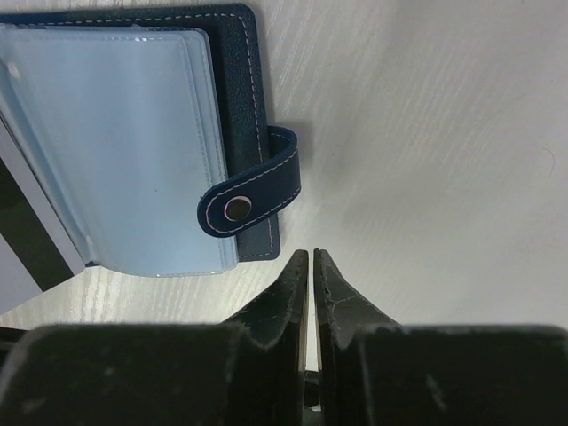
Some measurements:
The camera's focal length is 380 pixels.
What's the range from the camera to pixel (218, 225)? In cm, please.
13.0
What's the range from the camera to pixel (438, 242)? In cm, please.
18.2
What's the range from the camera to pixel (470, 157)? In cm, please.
15.6
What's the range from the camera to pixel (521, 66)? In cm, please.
13.5
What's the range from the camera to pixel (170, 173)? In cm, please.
14.4
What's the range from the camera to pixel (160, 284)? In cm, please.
19.5
